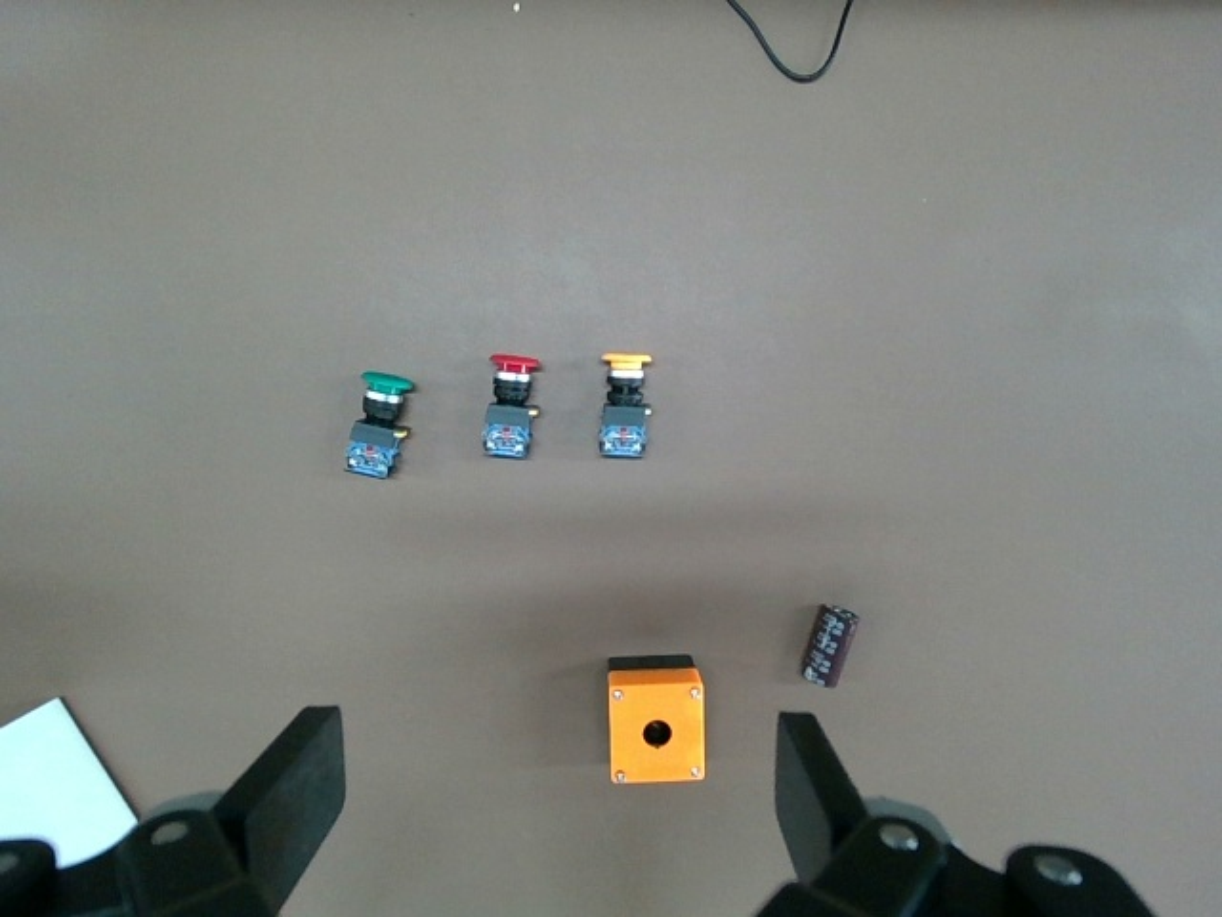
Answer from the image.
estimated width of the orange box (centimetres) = 7.1
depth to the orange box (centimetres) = 55.9
